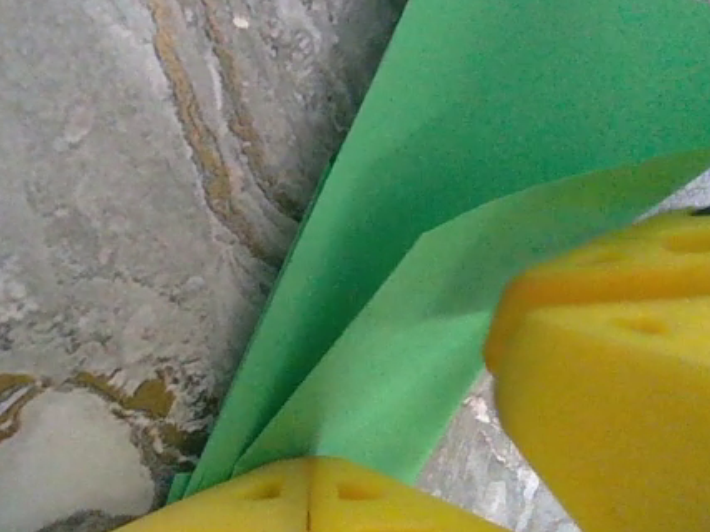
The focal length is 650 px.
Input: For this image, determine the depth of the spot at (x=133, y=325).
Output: 7.1 cm.
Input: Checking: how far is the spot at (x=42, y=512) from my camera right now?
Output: 6.8 cm.
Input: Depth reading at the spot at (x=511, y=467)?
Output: 13.6 cm.
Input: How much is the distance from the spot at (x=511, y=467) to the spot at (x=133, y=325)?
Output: 9.3 cm.
